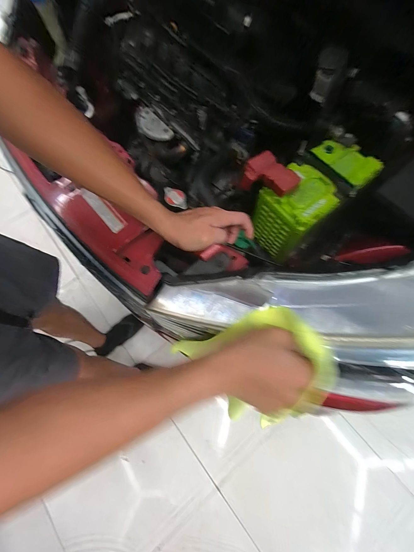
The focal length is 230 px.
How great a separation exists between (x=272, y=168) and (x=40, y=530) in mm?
1555

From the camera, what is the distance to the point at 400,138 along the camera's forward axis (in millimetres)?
446

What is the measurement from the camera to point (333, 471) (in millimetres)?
955

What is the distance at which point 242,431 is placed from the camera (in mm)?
1025

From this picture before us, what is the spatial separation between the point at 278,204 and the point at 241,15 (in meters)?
0.51

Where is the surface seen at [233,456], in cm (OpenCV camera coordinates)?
(11.6, 78.4, 99.1)

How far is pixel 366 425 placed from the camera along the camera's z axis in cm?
102.1

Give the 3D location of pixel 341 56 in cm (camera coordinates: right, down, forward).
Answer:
(27.1, -44.3, 45.9)

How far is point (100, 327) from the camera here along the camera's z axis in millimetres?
1157

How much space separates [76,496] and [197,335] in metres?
1.15

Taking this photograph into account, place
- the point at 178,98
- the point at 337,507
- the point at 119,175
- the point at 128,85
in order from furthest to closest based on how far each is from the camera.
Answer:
the point at 337,507 > the point at 128,85 > the point at 178,98 > the point at 119,175

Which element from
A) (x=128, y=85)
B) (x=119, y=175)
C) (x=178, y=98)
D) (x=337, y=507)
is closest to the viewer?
(x=119, y=175)

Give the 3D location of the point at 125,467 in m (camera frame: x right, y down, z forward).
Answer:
(-0.352, 0.832, 0.990)

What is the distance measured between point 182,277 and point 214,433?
945mm

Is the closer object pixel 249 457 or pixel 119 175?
pixel 119 175

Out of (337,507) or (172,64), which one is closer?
(172,64)

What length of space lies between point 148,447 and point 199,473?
246 millimetres

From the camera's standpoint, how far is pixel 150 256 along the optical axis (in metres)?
0.40

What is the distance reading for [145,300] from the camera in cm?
38.0

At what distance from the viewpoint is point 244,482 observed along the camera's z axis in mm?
965

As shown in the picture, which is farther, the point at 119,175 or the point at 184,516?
the point at 184,516

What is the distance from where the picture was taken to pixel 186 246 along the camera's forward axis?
1.183 feet

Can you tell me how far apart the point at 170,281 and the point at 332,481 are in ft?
3.83
